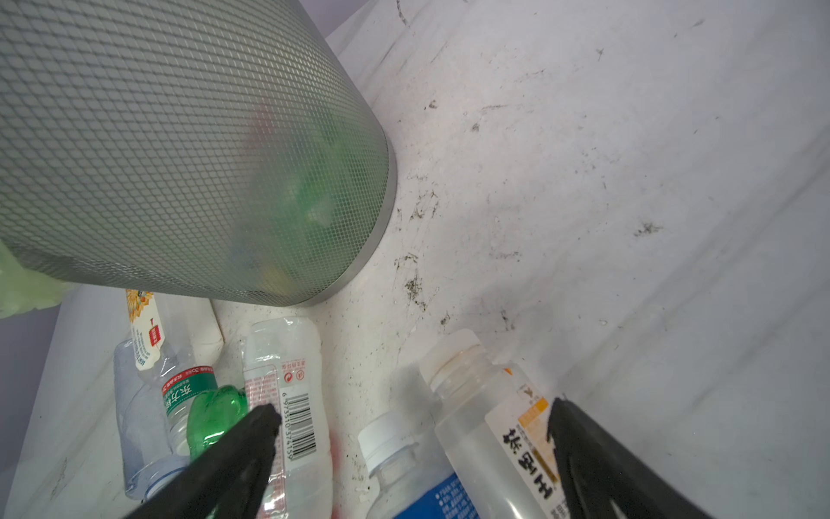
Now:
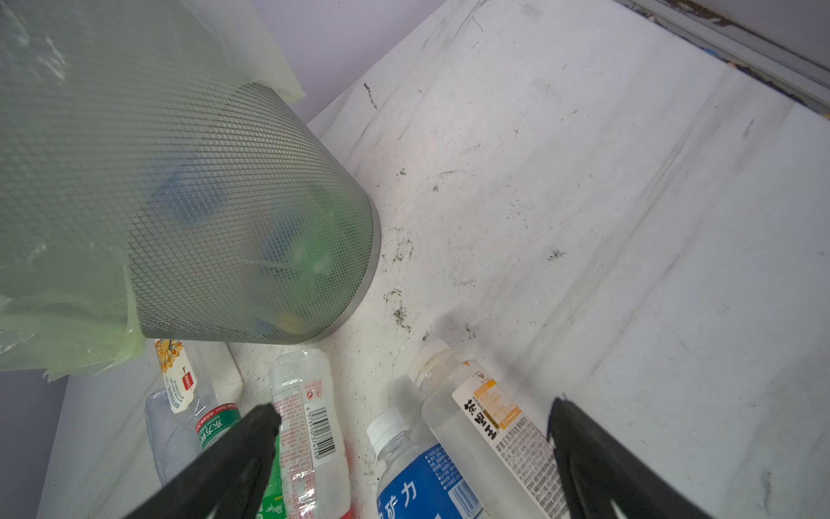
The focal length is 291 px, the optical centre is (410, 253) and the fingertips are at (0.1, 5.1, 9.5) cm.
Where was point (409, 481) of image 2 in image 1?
out of view
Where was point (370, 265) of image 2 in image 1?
[380, 220]
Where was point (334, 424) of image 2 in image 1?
[318, 414]
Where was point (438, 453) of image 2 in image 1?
[455, 489]
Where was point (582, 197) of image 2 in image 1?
[699, 149]
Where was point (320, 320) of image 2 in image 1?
[313, 281]
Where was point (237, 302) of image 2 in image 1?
[209, 248]
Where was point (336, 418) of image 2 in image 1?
[322, 407]
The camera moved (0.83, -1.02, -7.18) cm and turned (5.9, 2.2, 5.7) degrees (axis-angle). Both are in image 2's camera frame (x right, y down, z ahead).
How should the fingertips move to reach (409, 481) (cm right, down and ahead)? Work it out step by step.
Same point in image 1: out of view, so can't triangulate
Estimated depth ~ 19.0 cm
Right of the camera ~ -0.1 cm
Down from the camera ~ 13.9 cm
From the fingertips = (right, down, depth) - fingertips = (-0.1, 13.9, 19.0) - (0.1, 5.1, 9.5) = (-0.2, 8.8, 9.5) cm
Between the fingers? no
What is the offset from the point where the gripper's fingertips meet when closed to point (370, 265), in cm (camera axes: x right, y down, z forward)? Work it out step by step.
Same point in image 1: (380, 220)
Lens distortion: small, but non-square pixels can throw off triangulation
Estimated depth ~ 33.0 cm
Right of the camera = (x - centre x) * depth / focal length = (370 - 410) * 33.0 / 291 = -4.5 cm
Down from the camera = (y - centre y) * depth / focal length = (265 - 253) * 33.0 / 291 = 1.4 cm
From the fingertips = (right, down, depth) - fingertips = (-4.5, 1.4, 33.0) - (0.1, 5.1, 9.5) = (-4.6, -3.7, 23.5) cm
Between the fingers? no
